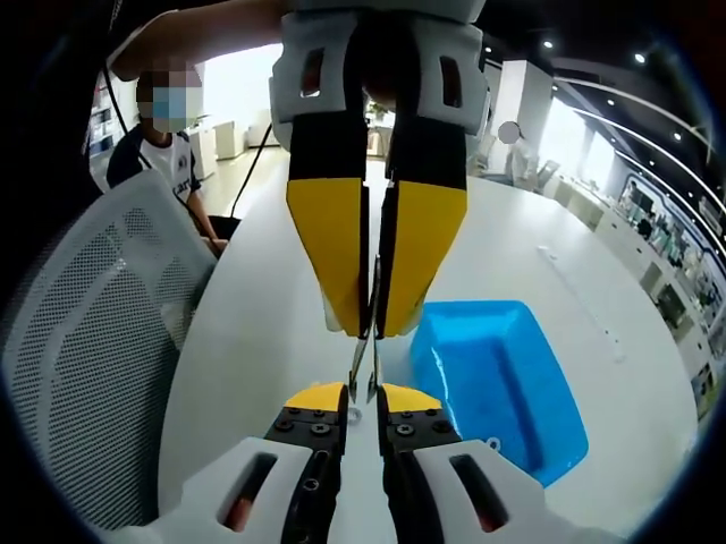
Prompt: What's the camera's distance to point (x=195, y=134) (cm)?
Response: about 197.3 cm

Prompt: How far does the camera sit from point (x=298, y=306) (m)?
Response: about 0.238 m

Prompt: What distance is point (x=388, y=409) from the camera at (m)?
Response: about 0.081 m

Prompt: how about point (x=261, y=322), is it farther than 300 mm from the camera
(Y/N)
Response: N

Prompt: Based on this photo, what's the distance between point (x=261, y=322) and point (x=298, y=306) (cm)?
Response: about 4.2 cm

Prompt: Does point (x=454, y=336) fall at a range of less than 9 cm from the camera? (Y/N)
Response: N

